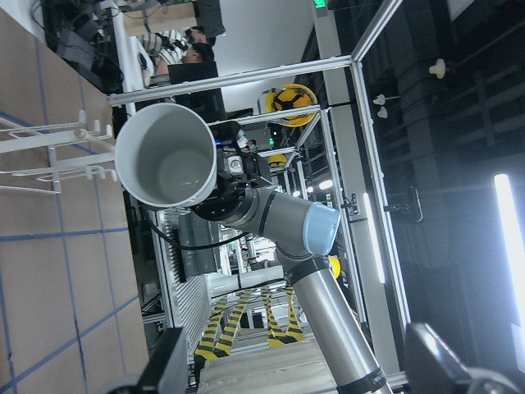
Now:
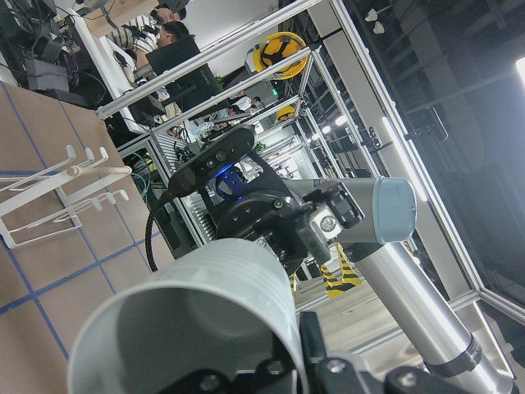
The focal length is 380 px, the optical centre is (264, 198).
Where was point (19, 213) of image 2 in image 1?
[9, 158]
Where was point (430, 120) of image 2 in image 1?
[410, 200]
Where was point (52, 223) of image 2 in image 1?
[34, 180]
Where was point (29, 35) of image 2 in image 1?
[75, 9]
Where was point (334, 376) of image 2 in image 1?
on the gripper
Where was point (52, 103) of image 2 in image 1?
[72, 73]
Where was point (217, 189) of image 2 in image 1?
moved
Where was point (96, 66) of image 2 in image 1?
[119, 59]
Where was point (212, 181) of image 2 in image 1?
moved
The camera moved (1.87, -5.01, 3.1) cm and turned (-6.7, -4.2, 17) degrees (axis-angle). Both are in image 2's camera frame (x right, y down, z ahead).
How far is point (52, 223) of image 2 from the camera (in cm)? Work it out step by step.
In image 1: (34, 180)
Lens distortion: small
Without the rotation = (34, 180) rotated by (6.7, 4.2, -17) degrees = (68, 199)
Disparity in y = 199 - 223 = -24 px
Pixels from centre = 199 - 198 = 1 px
Depth = (focal length · move down - pixels from centre · move ahead) / disparity = (380 · (-5.01) - 1 · 3.1) / (-24) = (-1903.8 - 3.1) / (-24) = -1906.9 / (-24) = 79.5 cm
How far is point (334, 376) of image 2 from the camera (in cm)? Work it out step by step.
In image 1: it moves with the camera, so can't triangulate
Depth ≈ 10.8 cm
